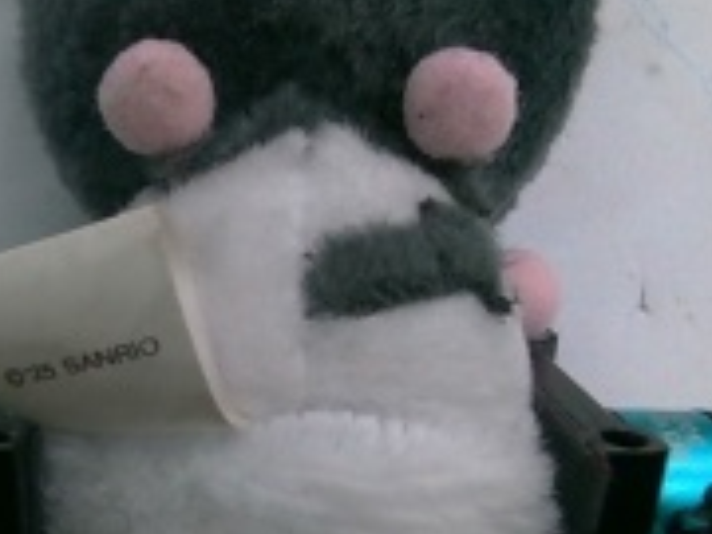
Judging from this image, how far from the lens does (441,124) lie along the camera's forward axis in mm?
76

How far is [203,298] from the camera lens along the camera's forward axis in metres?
0.07

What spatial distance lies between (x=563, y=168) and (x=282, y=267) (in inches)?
3.16

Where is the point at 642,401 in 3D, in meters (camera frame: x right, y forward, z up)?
(0.040, 0.131, -0.019)

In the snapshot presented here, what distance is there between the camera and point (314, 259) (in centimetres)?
7.2

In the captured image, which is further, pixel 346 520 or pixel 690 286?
pixel 690 286

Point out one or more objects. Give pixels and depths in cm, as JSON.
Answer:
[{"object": "plush toy", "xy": [274, 92], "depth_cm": 7.6}]

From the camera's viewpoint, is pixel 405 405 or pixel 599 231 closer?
pixel 405 405

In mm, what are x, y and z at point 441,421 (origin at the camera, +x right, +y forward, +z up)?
(7, 74, -13)

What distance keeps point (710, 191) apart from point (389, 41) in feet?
0.28

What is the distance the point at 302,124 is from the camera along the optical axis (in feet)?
0.25

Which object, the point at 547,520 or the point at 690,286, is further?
the point at 690,286

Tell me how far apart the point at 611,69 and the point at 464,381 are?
0.299 feet

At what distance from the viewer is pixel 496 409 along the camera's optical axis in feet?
0.25

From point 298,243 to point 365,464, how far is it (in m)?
0.02

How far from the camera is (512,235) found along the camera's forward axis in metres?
0.14

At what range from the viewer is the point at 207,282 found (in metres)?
0.07

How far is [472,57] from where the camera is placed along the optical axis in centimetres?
7.6
